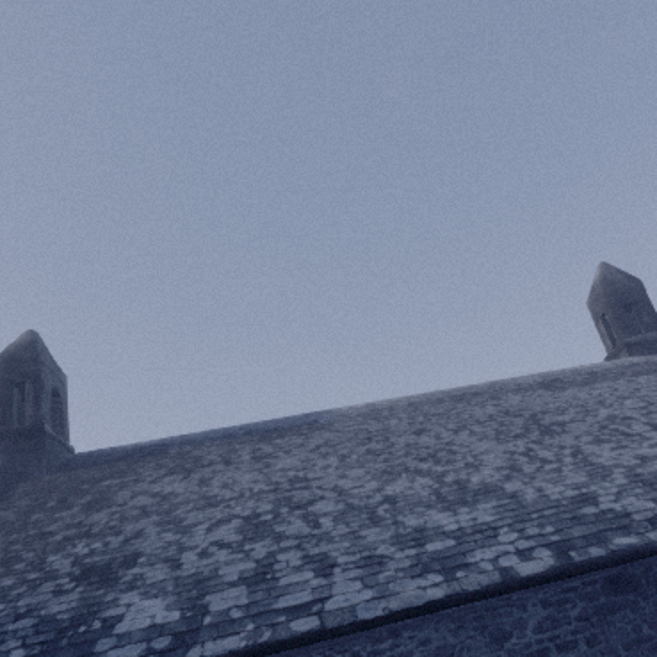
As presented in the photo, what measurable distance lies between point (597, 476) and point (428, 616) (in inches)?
199

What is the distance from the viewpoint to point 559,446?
12.4m

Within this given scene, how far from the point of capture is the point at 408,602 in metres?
8.11

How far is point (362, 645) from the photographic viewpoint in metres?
7.94

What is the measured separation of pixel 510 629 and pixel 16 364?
48.3 ft

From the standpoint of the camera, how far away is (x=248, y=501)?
1210 cm

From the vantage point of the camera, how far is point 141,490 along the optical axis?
13.4 meters

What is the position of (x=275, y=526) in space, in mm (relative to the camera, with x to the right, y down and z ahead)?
(-1024, 3933, 10940)

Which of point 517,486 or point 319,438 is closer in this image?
point 517,486

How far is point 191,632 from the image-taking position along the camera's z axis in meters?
8.35

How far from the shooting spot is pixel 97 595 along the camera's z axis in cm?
968

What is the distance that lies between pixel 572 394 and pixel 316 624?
11066 millimetres

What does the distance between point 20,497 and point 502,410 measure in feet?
40.3

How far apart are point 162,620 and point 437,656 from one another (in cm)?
432

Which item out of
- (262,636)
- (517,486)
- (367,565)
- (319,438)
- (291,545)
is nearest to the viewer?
(262,636)

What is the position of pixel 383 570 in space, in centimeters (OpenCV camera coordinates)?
(93, 409, 902)

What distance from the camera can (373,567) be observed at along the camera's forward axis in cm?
917

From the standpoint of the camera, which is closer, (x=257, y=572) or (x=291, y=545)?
(x=257, y=572)

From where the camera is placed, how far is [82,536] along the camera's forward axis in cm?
1170

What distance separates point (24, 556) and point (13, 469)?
4.38m

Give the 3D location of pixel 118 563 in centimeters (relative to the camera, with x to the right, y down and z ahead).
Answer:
(-384, 441, 1054)

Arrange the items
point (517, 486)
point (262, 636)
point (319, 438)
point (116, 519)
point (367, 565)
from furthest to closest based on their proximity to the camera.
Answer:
point (319, 438) → point (116, 519) → point (517, 486) → point (367, 565) → point (262, 636)

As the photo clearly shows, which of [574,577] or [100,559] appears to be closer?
[574,577]
